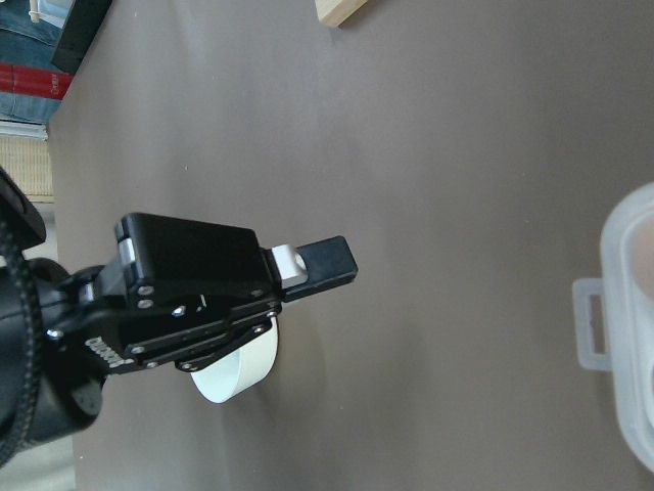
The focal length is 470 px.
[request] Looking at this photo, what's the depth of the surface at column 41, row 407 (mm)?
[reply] 167 mm
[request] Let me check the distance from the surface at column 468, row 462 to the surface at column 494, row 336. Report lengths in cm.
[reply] 7.9 cm
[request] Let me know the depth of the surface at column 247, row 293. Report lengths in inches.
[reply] 7.5 in
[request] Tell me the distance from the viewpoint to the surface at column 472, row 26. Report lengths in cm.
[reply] 26.2 cm
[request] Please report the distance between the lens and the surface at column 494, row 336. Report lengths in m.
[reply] 0.259 m
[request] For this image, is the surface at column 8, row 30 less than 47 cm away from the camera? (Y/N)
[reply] N
